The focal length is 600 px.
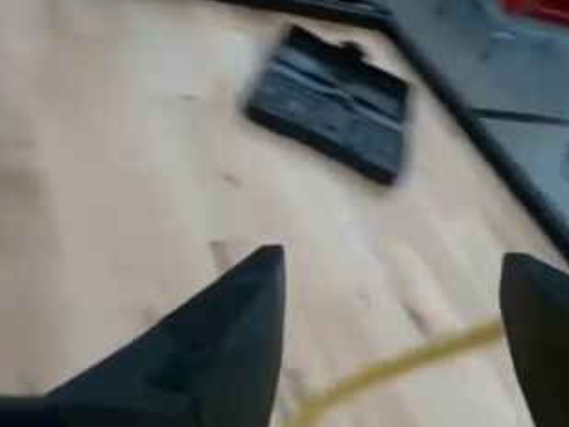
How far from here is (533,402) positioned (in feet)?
0.299

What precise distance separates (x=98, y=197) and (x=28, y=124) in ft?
0.248

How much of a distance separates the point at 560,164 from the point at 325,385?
2.378 metres

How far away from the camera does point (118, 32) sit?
531mm

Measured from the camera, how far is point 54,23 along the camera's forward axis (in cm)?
50.3

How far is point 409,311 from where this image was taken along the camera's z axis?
0.435 m

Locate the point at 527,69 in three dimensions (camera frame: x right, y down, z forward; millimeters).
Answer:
(1344, -797, 3131)

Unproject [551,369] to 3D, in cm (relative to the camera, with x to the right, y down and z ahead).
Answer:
(3.9, 2.2, 8.4)

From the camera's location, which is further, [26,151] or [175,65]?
[175,65]

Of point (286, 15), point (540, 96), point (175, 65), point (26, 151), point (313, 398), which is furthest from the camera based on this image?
point (540, 96)

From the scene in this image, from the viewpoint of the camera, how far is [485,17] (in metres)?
3.303

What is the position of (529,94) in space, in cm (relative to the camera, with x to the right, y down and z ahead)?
(124.7, -60.3, 289.3)

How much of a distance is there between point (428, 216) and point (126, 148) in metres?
0.262

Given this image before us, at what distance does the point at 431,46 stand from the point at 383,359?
2.673m

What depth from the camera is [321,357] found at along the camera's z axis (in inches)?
14.90

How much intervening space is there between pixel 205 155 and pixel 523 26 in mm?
2997

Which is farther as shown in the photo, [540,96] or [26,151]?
[540,96]

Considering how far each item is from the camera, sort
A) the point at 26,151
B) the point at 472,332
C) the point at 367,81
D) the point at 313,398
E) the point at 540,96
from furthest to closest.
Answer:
the point at 540,96 > the point at 367,81 > the point at 472,332 > the point at 26,151 > the point at 313,398

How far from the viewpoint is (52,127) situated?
423 millimetres

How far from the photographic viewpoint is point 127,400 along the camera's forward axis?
0.194ft

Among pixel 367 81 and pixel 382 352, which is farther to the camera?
pixel 367 81

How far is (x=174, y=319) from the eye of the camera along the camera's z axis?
0.256ft
